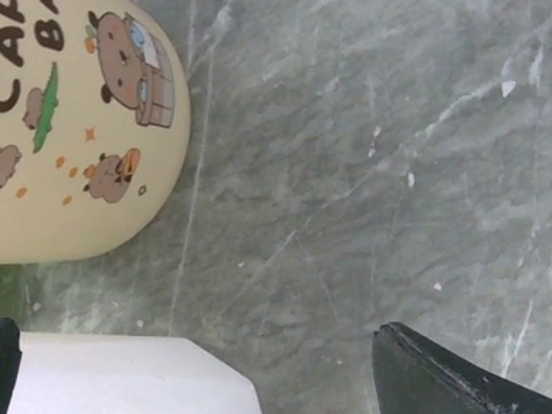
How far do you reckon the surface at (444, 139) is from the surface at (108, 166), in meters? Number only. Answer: 0.205
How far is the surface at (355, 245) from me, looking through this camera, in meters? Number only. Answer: 0.404
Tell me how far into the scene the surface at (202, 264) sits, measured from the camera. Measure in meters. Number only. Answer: 0.450
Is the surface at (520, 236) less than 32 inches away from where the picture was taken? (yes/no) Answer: Yes
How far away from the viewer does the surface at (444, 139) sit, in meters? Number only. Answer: 0.390
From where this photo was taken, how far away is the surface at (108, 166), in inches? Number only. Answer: 14.5
